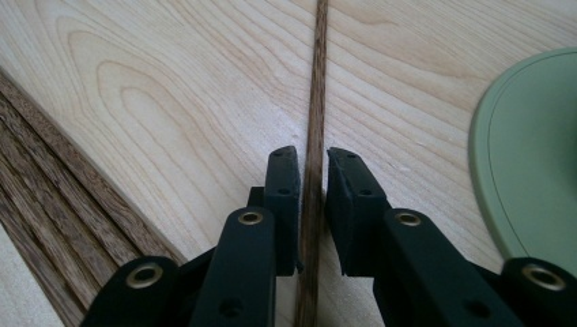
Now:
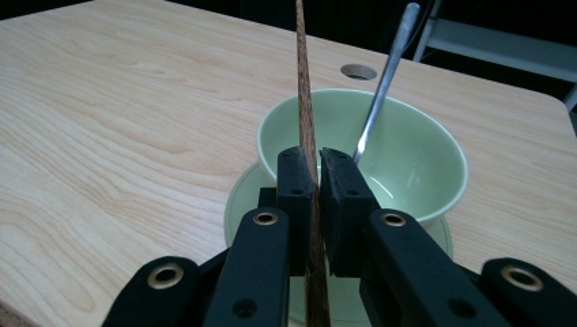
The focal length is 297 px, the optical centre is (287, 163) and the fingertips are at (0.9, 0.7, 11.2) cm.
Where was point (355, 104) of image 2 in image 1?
out of view
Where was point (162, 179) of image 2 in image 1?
[353, 64]
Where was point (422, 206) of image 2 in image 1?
out of view
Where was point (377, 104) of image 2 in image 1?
out of view
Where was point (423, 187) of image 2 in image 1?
out of view
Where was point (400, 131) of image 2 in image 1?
out of view
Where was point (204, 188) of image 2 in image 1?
[425, 95]
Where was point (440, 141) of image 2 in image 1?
out of view
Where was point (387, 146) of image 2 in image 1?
out of view
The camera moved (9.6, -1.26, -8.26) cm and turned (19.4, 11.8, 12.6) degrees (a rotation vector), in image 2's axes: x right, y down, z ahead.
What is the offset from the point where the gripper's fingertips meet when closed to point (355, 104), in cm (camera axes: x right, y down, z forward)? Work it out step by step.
Same point in image 1: out of view, so can't triangulate
Depth by eye ~ 22.2 cm
Right of the camera = (x - centre x) * depth / focal length = (355 - 287) * 22.2 / 297 = 5.1 cm
Down from the camera = (y - centre y) * depth / focal length = (104 - 163) * 22.2 / 297 = -4.4 cm
From the fingertips = (right, down, depth) - fingertips = (5.1, -4.4, 22.2) - (0.9, 0.7, 11.2) = (4.2, -5.1, 11.0) cm
Between the fingers? no
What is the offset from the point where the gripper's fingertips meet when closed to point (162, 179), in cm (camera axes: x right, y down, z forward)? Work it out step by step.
Same point in image 1: (353, 64)
Lens distortion: small
Corrected for the turn = (353, 64) rotated by (-19.4, -11.8, -12.6) degrees = (278, 164)
Disparity in x = 278 - 162 = 116 px
Pixels from centre = 278 - 287 = -9 px
Depth = (focal length * move right - pixels from centre * move ahead) / disparity = (297 * 9.6 - (-9) * (-8.26)) / 116 = (2851.2 - 74.34) / 116 = 2776.86 / 116 = 23.9 cm
Right of the camera = (x - centre x) * depth / focal length = (162 - 287) * 23.9 / 297 = -10.1 cm
Down from the camera = (y - centre y) * depth / focal length = (179 - 163) * 23.9 / 297 = 1.3 cm
From the fingertips = (right, down, depth) - fingertips = (-10.1, 1.3, 23.9) - (0.9, 0.7, 11.2) = (-11.0, 0.6, 12.7) cm
Between the fingers? no
